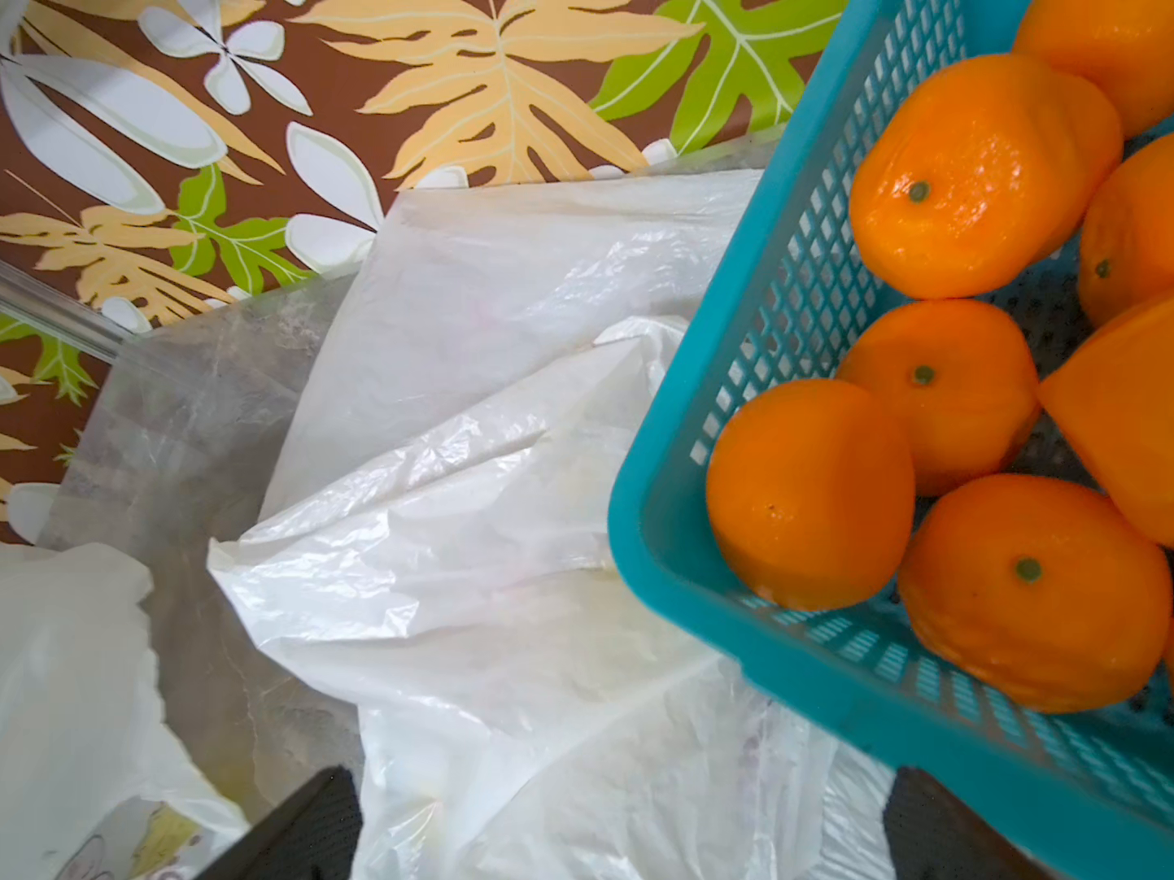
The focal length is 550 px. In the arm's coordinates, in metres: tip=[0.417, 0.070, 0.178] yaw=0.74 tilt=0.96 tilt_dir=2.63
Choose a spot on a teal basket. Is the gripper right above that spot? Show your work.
Teal basket: at (1101, 801)
Spot straight below the gripper: (765, 777)
Gap right in the picture ≈ 0.084 m
Gap up in the picture ≈ 0.000 m
Picture right, in the arm's axes = (cos(yaw), sin(yaw)) = (cos(0.74), sin(0.74)) = (0.738, 0.674)
Picture up, in the arm's axes = (-sin(yaw), cos(yaw)) = (-0.674, 0.738)
Move = gap right × picture right + gap up × picture up = 0.084 × (0.738, 0.674) + 0.000 × (-0.674, 0.738) = (0.062, 0.057) m
New position = tip + move = (0.417, 0.070) + (0.062, 0.057) = (0.479, 0.127) m
Length of the move = √(0.062² + 0.057²) = 0.084 m
Lined up (within 0.02 m)? 0.084 ≥ 0.02, so no
